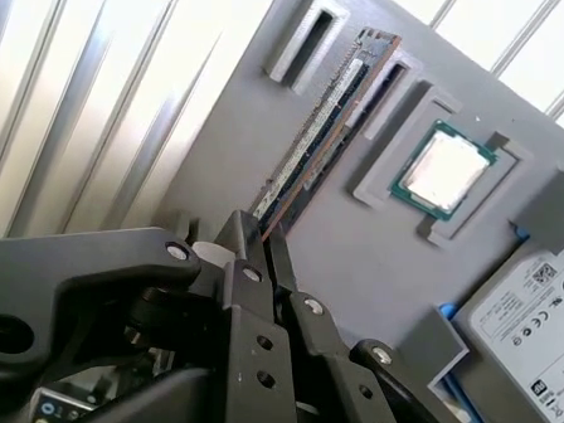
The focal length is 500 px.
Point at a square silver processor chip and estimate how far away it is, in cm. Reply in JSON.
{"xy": [451, 164], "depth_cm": 22.4}
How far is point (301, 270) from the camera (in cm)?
25.9
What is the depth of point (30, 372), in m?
0.064
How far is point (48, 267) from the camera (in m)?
0.083
